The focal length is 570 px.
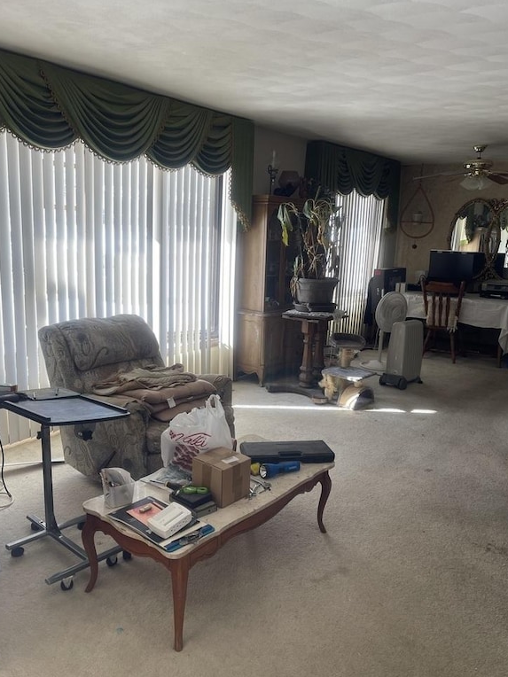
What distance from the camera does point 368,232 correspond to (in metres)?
7.18

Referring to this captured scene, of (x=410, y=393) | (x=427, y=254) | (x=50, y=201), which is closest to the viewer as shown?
(x=50, y=201)

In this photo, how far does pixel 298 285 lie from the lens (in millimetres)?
5078

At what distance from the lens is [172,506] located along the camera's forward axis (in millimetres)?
2006

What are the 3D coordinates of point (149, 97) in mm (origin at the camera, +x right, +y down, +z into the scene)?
(-715, -1644, 3909)

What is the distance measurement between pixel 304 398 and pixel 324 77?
2571 millimetres

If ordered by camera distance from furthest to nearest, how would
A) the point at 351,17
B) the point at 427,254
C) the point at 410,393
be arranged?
the point at 427,254 > the point at 410,393 > the point at 351,17

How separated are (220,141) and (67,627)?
12.1 feet

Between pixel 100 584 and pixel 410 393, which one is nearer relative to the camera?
pixel 100 584

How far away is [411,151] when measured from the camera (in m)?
6.39

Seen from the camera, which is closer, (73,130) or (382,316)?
(73,130)

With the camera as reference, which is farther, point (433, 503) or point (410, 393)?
point (410, 393)

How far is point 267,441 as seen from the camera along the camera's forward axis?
108 inches

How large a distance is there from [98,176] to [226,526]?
2723 mm

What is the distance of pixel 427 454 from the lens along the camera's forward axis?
12.5ft

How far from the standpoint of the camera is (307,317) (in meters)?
4.95

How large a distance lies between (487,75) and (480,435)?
94.6 inches

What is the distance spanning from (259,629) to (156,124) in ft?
10.7

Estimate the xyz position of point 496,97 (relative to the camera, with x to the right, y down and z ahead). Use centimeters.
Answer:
(163, -162, 386)

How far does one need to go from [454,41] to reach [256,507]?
2.35 metres

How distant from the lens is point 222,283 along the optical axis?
16.9 ft

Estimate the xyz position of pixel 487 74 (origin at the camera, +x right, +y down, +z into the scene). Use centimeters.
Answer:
(135, -152, 332)

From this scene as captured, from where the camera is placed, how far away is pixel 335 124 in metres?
5.01
